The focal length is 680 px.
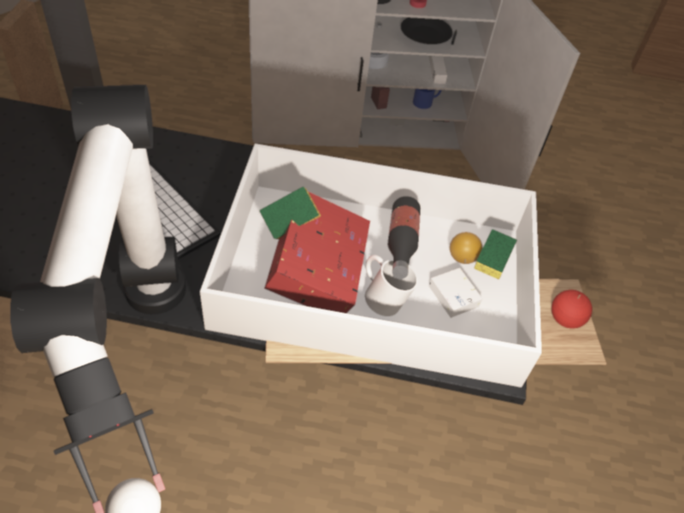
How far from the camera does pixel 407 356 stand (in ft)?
4.068

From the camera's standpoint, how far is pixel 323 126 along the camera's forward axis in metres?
2.597

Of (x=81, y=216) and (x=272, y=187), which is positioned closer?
(x=81, y=216)

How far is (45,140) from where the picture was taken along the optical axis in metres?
1.568

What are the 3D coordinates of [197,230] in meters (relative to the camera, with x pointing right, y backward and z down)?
(-0.300, -1.411, -0.054)

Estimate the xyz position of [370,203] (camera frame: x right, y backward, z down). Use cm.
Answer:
(6.4, -151.2, -11.7)

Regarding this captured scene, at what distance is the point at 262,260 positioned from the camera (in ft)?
4.568

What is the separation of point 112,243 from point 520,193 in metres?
0.851

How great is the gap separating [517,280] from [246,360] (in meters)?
0.943

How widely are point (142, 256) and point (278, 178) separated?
1.365ft

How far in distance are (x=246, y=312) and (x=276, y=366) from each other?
0.849 meters

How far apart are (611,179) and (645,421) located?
3.469ft

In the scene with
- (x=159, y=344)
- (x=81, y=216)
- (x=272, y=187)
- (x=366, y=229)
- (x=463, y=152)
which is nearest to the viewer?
(x=81, y=216)

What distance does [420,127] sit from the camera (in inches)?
109.51

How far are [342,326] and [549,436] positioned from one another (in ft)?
3.429

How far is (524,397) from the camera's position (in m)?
1.243

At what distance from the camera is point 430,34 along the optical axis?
244.5 centimetres

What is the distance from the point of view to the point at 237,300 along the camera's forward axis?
46.81 inches

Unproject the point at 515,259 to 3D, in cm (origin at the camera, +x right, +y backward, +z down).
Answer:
(37.0, -145.1, 0.6)

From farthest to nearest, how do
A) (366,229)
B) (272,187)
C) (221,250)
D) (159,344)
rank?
(159,344) → (272,187) → (366,229) → (221,250)

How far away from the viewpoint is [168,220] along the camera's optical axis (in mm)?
1422

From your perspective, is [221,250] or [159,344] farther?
[159,344]

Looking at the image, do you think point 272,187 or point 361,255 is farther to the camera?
point 272,187
